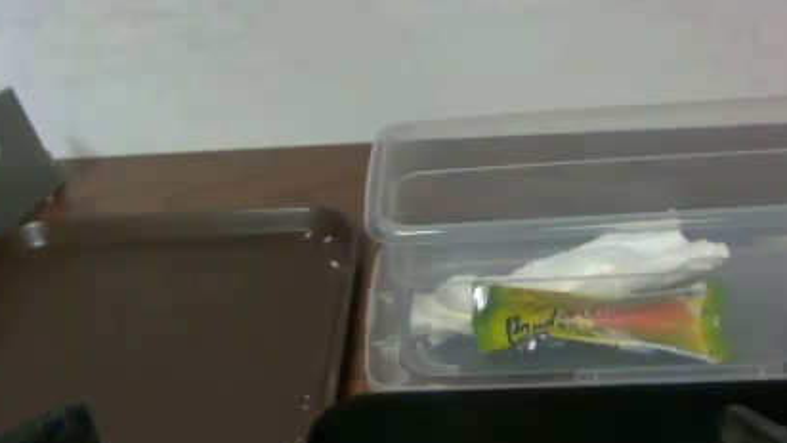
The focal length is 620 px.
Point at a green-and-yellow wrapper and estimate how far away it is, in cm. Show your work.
Pixel: (658, 321)
Edges: (472, 322), (719, 322)
Apparent span = 719 - 472 = 247 px
Real span ≈ 13.3 cm
Distance = focal length · real span / apparent span = 620 · 13.3 / 247 = 33.4 cm
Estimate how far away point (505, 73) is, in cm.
57.9
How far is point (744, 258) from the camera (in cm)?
35.8
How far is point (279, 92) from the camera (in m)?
0.601
